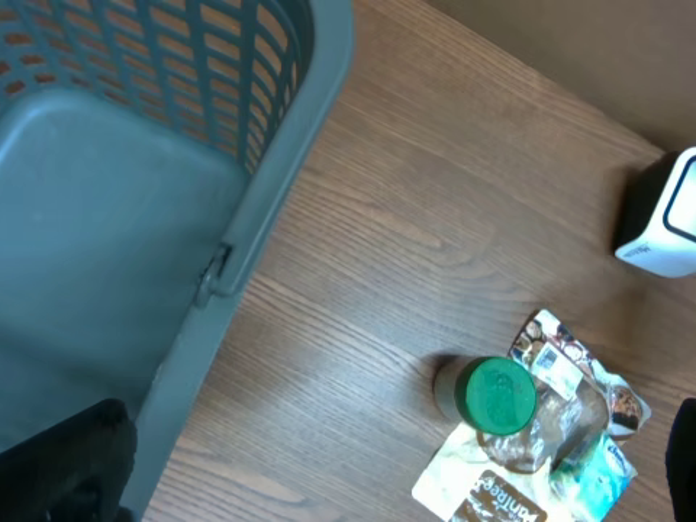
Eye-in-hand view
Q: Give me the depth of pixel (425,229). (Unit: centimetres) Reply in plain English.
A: Seen from the camera, pixel (425,229) lies at a depth of 50.2 centimeters.
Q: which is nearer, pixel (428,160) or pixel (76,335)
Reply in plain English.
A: Between pixel (428,160) and pixel (76,335), the one more in the foreground is pixel (76,335).
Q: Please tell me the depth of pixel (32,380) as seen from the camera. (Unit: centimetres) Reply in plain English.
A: Along the camera's viewing axis, pixel (32,380) is 40.5 centimeters out.
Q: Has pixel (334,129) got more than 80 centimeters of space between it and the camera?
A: no
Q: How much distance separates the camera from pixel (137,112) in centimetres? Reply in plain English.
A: The camera sees pixel (137,112) at a depth of 45.0 centimeters.
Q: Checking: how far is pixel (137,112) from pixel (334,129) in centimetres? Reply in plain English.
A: Pixel (334,129) lies at a distance from pixel (137,112) of about 19.1 centimeters.
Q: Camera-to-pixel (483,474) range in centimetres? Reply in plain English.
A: The z-distance from the camera to pixel (483,474) is 45.0 centimeters.
